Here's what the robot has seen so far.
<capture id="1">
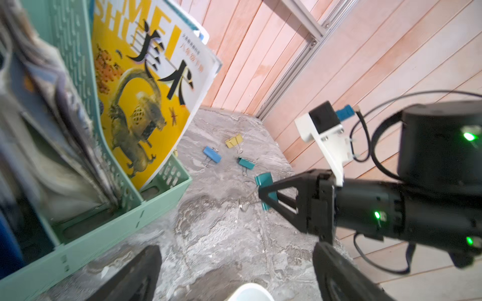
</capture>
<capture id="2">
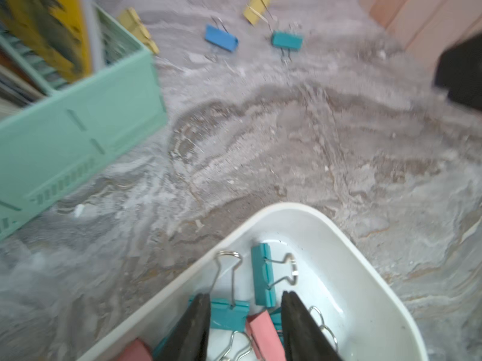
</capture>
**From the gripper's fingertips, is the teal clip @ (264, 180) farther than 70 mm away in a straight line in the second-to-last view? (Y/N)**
Y

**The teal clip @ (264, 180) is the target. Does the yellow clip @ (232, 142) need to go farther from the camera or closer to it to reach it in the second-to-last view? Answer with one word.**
closer

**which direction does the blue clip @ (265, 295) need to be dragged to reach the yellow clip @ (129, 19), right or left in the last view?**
left

